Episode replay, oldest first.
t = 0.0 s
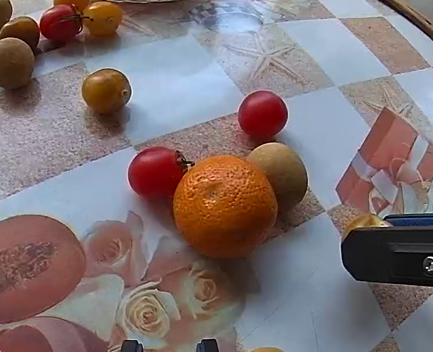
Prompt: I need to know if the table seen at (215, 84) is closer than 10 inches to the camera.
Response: Yes.

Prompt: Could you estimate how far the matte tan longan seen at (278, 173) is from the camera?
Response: 5.7 inches.

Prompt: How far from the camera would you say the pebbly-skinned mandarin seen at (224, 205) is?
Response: 4.8 inches.

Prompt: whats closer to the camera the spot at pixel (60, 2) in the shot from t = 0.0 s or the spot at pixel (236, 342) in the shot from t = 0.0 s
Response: The spot at pixel (236, 342) in the shot from t = 0.0 s.

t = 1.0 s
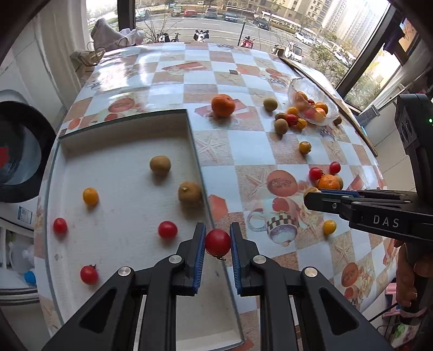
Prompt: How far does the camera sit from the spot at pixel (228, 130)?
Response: 9.8 inches.

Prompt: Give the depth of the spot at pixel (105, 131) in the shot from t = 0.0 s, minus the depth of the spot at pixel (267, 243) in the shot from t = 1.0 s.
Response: -1.1 inches.

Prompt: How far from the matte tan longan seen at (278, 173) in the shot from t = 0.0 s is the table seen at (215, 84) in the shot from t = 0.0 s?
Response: 2.8 inches.

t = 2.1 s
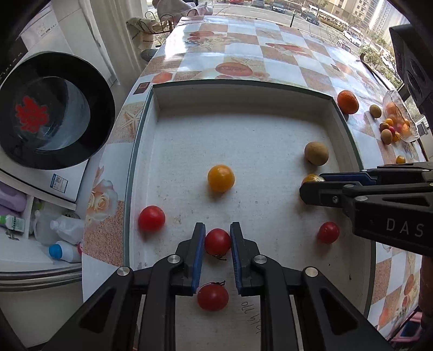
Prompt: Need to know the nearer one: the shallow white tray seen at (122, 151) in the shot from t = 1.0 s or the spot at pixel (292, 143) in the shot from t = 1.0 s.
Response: The shallow white tray seen at (122, 151) in the shot from t = 1.0 s.

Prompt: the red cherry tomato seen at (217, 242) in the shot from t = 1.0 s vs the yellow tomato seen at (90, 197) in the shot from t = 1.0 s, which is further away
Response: The yellow tomato.

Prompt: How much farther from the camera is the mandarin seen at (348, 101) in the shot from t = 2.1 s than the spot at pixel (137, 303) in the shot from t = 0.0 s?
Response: 1.5 inches.

